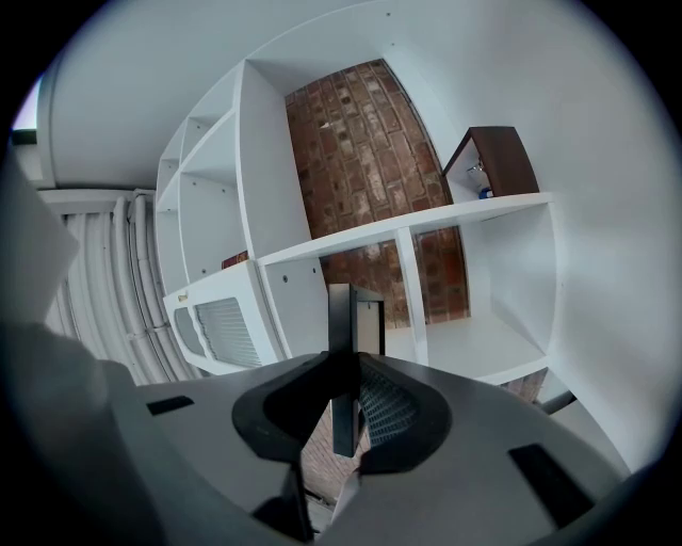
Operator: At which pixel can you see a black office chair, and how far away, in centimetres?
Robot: Black office chair not found.
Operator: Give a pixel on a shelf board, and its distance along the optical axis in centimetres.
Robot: (x=469, y=344), 27.2 centimeters
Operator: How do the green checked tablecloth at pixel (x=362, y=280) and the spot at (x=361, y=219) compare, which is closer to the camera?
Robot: No green checked tablecloth in view.
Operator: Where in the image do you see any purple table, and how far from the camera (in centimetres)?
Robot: Not in view.
